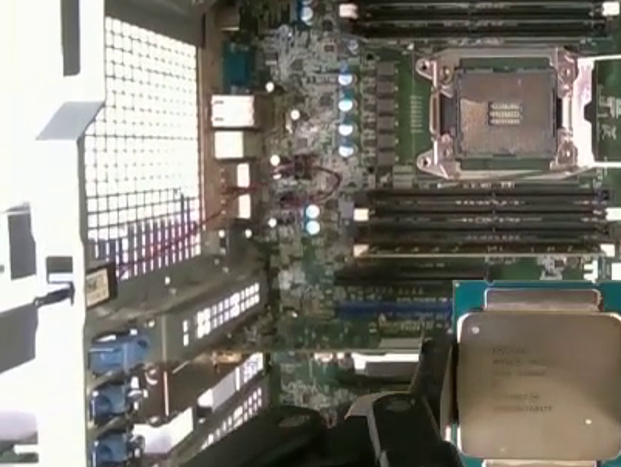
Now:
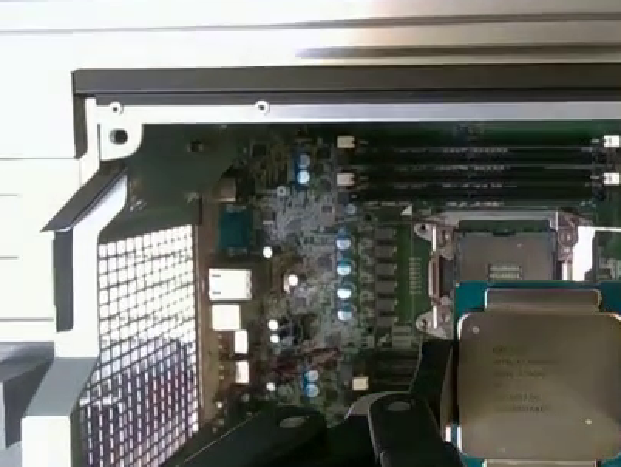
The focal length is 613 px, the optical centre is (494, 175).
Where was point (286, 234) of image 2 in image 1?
[288, 74]
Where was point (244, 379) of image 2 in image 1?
[246, 214]
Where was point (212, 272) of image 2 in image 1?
[215, 99]
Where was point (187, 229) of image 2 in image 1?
[191, 49]
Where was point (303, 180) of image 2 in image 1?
[306, 17]
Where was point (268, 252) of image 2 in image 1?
[270, 87]
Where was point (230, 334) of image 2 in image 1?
[233, 166]
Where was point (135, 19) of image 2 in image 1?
out of view
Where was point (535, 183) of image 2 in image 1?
[535, 20]
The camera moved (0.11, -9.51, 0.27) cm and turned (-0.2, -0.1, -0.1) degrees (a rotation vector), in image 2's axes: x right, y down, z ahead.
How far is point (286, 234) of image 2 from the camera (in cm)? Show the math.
In image 1: (288, 74)
Lens distortion: small
With the camera's turn undone = (288, 74) rotated by (0.2, 0.1, 0.1) degrees = (289, 72)
Shift in y = 72 − 234 = -162 px
Pixels from centre = 72 − 175 = -103 px
Depth = (focal length × move down − pixels from centre × move ahead) ÷ shift = (613 × (-9.51) − (-103) × 0.27) ÷ (-162) = (-5829.63 − (-27.81)) ÷ (-162) = -5801.82 ÷ (-162) = 35.8 cm
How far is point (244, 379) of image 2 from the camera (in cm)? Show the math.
In image 1: (246, 214)
Lens distortion: small
With the camera's turn undone = (246, 214) rotated by (0.2, 0.1, 0.1) degrees = (247, 211)
Shift in y = 211 − 379 = -168 px
Pixels from centre = 211 − 175 = 36 px
Depth = (focal length × move down − pixels from centre × move ahead) ÷ shift = (613 × (-9.51) − 36 × 0.27) ÷ (-168) = (-5829.63 − 9.72) ÷ (-168) = -5839.35 ÷ (-168) = 34.8 cm
